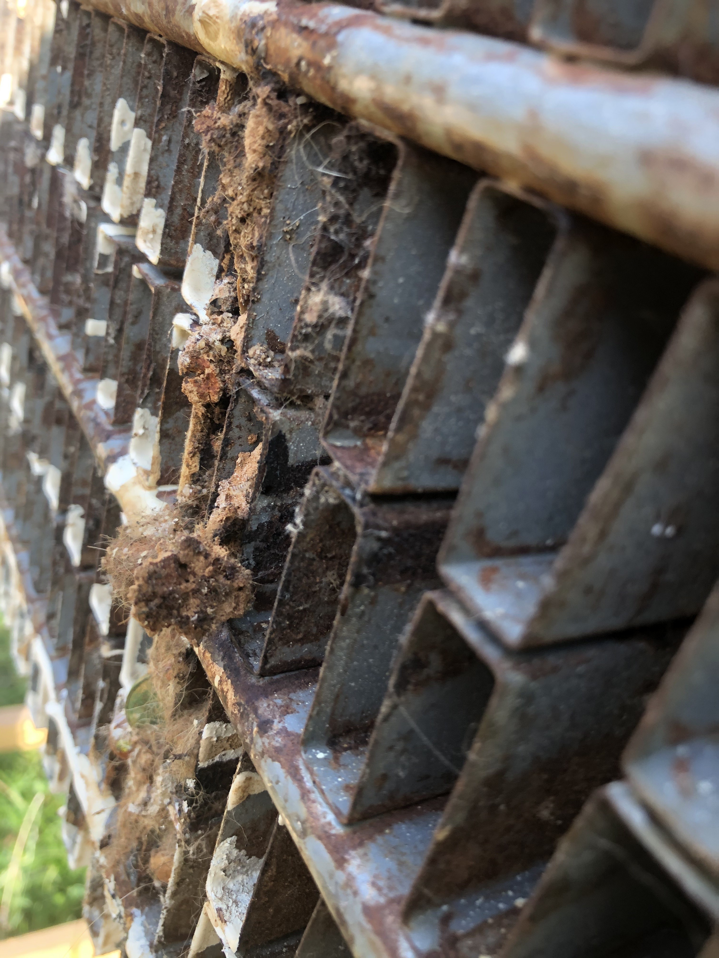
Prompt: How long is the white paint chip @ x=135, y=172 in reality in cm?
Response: 2.4

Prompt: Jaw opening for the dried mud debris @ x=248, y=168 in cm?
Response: 1.5

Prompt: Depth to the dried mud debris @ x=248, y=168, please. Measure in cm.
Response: 22.3

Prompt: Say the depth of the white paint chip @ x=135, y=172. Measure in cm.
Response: 32.4

